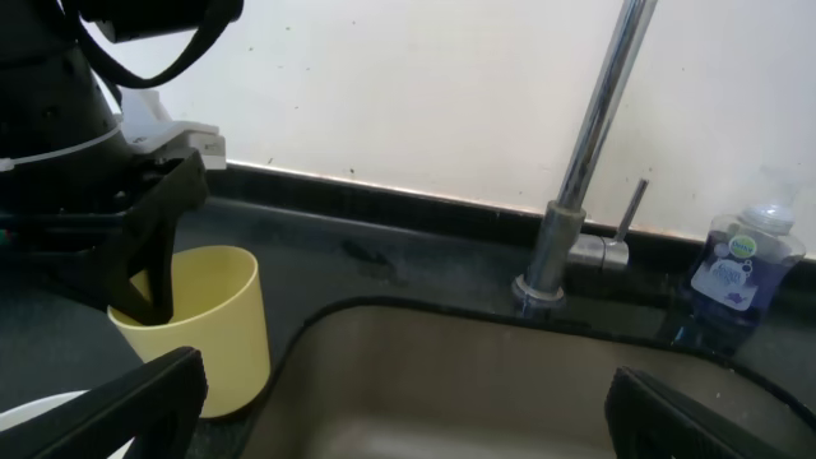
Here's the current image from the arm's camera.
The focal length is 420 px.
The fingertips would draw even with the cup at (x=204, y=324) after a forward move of 3.5 in.
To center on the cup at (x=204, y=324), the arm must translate left.
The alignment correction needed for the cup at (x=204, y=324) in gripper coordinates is 4.0 in to the left and 2.4 in down.
